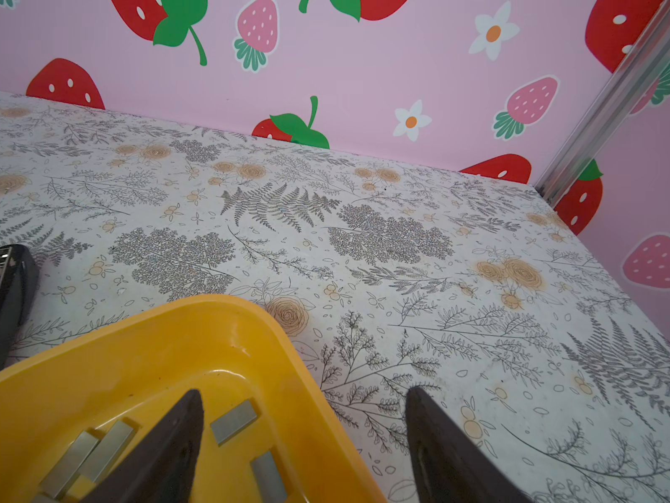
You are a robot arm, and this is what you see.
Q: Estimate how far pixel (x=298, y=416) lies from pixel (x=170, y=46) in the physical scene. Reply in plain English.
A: The actual distance between pixel (x=170, y=46) and pixel (x=298, y=416) is close to 21.8in.
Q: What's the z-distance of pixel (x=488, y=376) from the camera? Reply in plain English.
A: Relative to the camera, pixel (x=488, y=376) sits at a depth of 9.7in.
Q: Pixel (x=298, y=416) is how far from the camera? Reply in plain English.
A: Along the camera's viewing axis, pixel (x=298, y=416) is 6.1in out.
